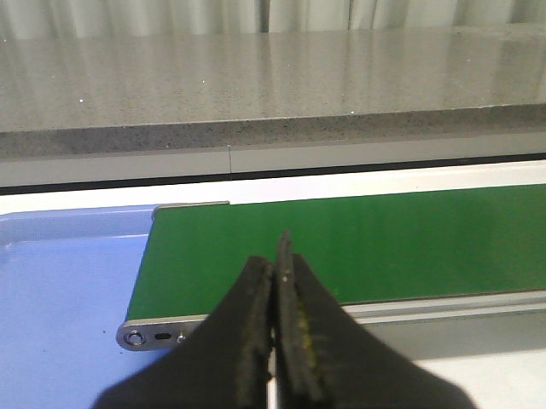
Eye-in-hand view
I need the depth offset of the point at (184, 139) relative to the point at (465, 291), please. ~256 mm
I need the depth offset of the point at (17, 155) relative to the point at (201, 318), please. ~262 mm
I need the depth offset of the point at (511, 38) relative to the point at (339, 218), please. ~565 mm
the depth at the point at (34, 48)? ~1001 mm
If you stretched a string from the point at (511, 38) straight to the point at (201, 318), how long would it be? ~1003 mm
